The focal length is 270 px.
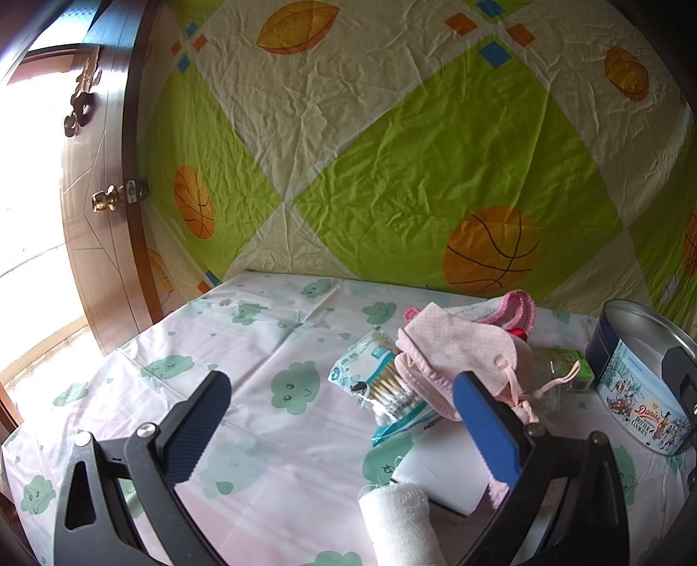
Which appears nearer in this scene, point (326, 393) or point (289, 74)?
point (326, 393)

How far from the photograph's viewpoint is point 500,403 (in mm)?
77

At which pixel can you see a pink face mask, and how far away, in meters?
(461,352), 0.168 meters

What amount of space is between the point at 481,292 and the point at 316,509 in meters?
0.38

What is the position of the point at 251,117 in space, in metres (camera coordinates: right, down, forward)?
(-0.147, -0.296, 0.345)

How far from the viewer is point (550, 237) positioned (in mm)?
286

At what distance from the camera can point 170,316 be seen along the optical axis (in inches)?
13.68

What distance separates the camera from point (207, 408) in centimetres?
8.3

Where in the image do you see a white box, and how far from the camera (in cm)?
(448,470), 12.6 cm

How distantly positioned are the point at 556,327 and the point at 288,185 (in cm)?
47.2

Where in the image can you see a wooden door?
(96, 226)

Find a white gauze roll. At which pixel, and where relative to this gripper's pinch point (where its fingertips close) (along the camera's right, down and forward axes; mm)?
(400, 522), offset (31, 80, -33)

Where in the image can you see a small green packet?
(570, 370)

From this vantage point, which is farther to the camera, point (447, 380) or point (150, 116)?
point (150, 116)

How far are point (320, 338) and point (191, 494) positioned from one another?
0.22 m

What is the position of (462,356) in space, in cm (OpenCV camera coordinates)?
(8.3, 4.0, 16.6)

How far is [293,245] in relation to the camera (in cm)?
43.8

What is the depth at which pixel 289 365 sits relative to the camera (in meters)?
0.26

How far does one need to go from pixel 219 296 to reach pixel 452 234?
0.38 metres

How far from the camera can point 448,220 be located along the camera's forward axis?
0.33m

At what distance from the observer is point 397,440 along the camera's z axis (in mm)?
180

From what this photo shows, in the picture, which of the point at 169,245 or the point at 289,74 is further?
the point at 169,245
